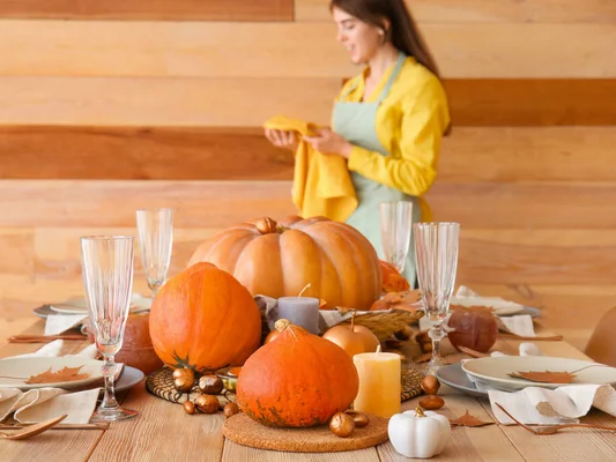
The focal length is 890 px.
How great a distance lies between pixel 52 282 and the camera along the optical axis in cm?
352

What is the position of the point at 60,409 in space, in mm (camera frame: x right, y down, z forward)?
(-306, 221, 1099)

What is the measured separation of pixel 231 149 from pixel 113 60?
0.57m

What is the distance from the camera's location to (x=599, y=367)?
1295 mm

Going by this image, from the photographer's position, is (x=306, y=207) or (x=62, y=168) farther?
(x=62, y=168)

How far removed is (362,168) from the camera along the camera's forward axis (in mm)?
2848

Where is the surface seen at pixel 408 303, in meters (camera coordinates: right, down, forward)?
(0.17, 0.12, 1.53)

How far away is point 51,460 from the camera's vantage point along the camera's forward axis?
0.94 m

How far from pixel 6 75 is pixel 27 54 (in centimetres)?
12

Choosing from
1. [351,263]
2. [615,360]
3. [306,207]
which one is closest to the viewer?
[351,263]

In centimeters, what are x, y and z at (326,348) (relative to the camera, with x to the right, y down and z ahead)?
(2, 14, 103)

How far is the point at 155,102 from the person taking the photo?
137 inches

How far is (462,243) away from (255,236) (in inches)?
82.6

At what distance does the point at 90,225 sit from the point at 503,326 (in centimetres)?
212

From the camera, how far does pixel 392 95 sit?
2.90 metres

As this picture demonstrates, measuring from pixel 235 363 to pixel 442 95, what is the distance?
1.80 m

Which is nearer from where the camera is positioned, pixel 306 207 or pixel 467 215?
pixel 306 207

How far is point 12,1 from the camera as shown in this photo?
11.3 ft

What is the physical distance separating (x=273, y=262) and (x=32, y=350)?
0.46 metres

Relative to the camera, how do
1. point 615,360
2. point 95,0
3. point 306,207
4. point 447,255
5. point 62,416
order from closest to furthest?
point 62,416
point 447,255
point 615,360
point 306,207
point 95,0

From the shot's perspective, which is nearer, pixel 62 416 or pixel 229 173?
pixel 62 416

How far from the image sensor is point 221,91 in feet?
11.4

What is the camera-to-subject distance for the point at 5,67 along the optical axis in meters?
3.47
